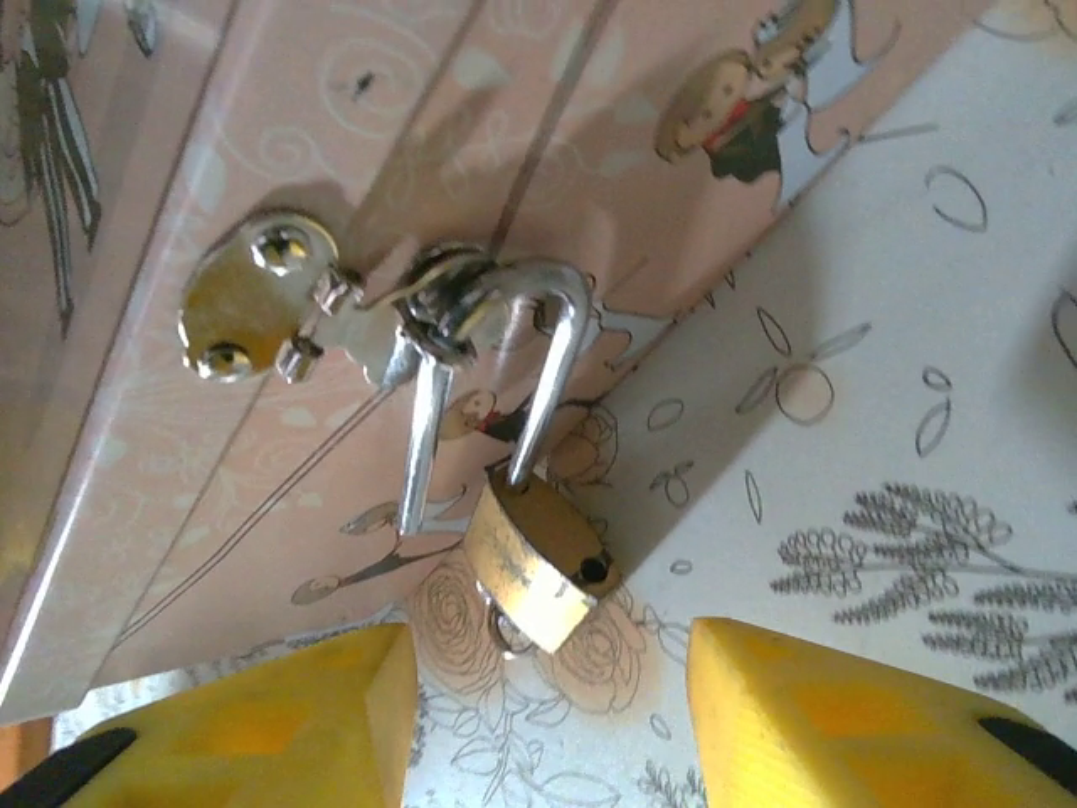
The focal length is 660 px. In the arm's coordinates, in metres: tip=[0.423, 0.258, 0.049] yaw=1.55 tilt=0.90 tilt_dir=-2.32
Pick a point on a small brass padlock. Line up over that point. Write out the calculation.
Small brass padlock: pixel (535, 573)
Where the gripper would land: (678, 615)
Gap right in the picture ~ -0.017 m
Gap up in the picture ~ 0.009 m
Picture right, in the arm's axes = (cos(yaw), sin(yaw)) = (cos(1.55), sin(1.55)) = (0.021, 1.000)
Picture up, in the arm's axes = (-sin(yaw), cos(yaw)) = (-1.000, 0.021)
Move = gap right * picture right + gap up * picture up = -0.017 * (0.021, 1.000) + 0.009 * (-1.000, 0.021) = (-0.009, -0.017) m
Goal = tip + move = (0.423, 0.258) + (-0.009, -0.017) = (0.414, 0.241) m
Length of the move = sqrt((-0.009)**2 + (-0.017)**2) = 0.019 m
Lined up to begin with (within 0.02 m)? 0.019 < 0.02, so yes
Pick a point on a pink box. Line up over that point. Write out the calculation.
Pink box: pixel (337, 154)
Where the gripper would land: (678, 615)
Gap right in the picture ~ 0.014 m (measured in the arm's xy plane; from this camera angle, the point appears left of the landing spot)
Gap up in the picture ~ 0.054 m
Picture right, in the arm's axes = (cos(yaw), sin(yaw)) = (cos(1.55), sin(1.55)) = (0.021, 1.000)
Picture up, in the arm's axes = (-sin(yaw), cos(yaw)) = (-1.000, 0.021)
Move = gap right * picture right + gap up * picture up = 0.014 * (0.021, 1.000) + 0.054 * (-1.000, 0.021) = (-0.054, 0.015) m
Goal = tip + move = (0.423, 0.258) + (-0.054, 0.015) = (0.369, 0.273) m
Length of the move = sqrt((-0.054)**2 + 0.015**2) = 0.056 m
Lined up to begin with (within 0.02 m)? 0.056 >= 0.02, so no
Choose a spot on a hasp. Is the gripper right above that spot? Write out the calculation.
Hasp: pixel (253, 302)
Where the gripper would land: (678, 615)
Gap right in the picture ~ -0.001 m
Gap up in the picture ~ 0.044 m
Picture right, in the arm's axes = (cos(yaw), sin(yaw)) = (cos(1.55), sin(1.55)) = (0.021, 1.000)
Picture up, in the arm's axes = (-sin(yaw), cos(yaw)) = (-1.000, 0.021)
Move = gap right * picture right + gap up * picture up = -0.001 * (0.021, 1.000) + 0.044 * (-1.000, 0.021) = (-0.044, 0.000) m
Goal = tip + move = (0.423, 0.258) + (-0.044, 0.000) = (0.379, 0.258) m
Length of the move = sqrt((-0.044)**2 + 0.000**2) = 0.044 m
Lined up (within 0.02 m)? 0.044 >= 0.02, so no
